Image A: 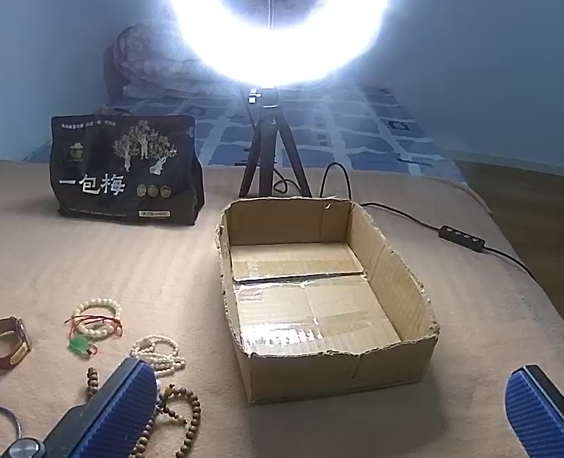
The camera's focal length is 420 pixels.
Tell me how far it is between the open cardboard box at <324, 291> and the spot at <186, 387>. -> approximately 193 mm
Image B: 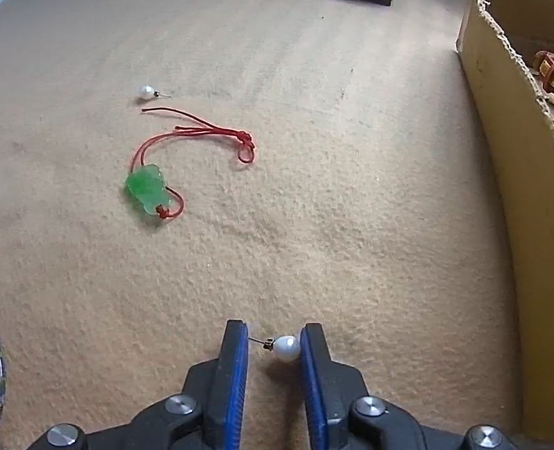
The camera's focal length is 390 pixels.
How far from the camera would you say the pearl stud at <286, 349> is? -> approximately 123 mm
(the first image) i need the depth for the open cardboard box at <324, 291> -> approximately 469 mm
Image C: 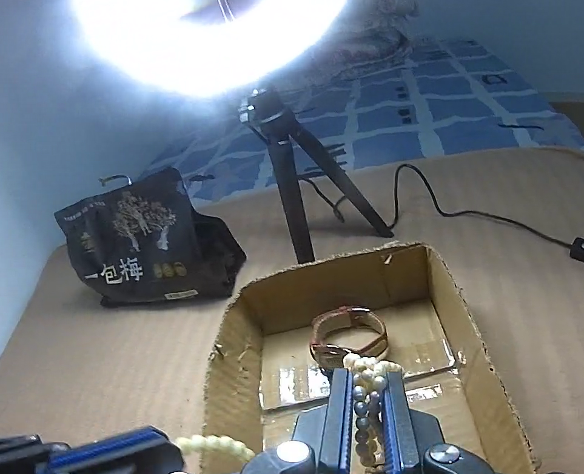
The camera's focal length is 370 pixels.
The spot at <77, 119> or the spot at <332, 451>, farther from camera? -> the spot at <77, 119>
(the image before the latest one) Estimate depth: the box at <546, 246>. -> approximately 107 mm
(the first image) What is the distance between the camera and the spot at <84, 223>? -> approximately 586 mm
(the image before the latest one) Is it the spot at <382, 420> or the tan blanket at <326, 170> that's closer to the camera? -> the spot at <382, 420>
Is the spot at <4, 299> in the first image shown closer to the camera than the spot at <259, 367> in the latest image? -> nope
